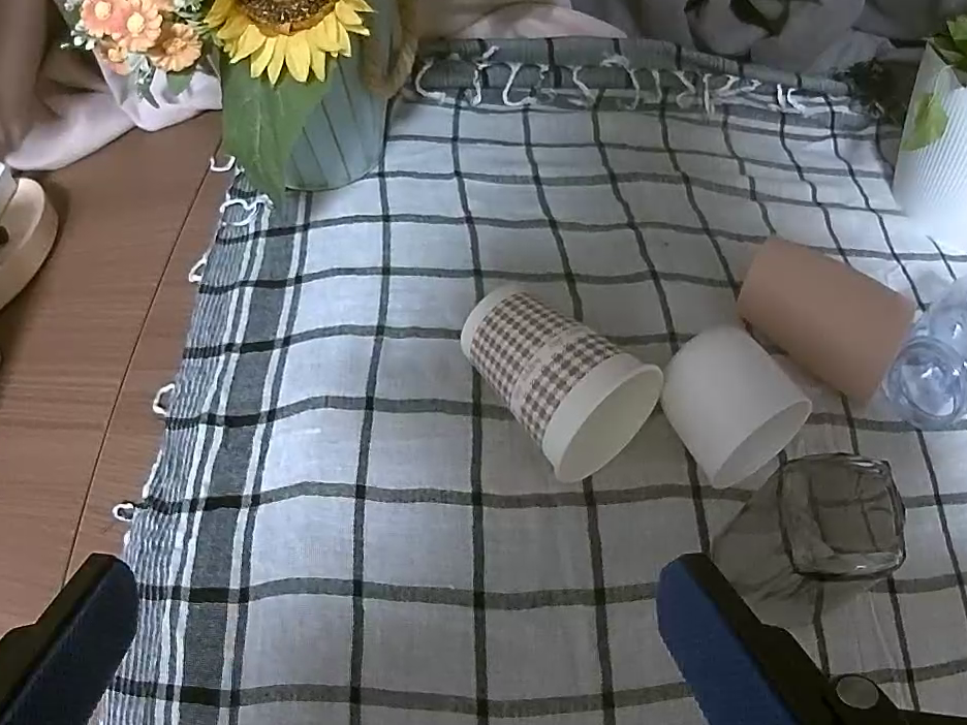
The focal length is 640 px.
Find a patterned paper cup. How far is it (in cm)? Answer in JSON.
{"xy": [567, 383], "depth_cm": 28.7}
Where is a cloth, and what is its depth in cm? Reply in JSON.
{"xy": [401, 687], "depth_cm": 27.2}
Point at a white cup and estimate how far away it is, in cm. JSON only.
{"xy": [734, 407], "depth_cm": 27.2}
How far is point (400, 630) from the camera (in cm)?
28.9
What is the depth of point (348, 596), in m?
0.301
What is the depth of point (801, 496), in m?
0.215
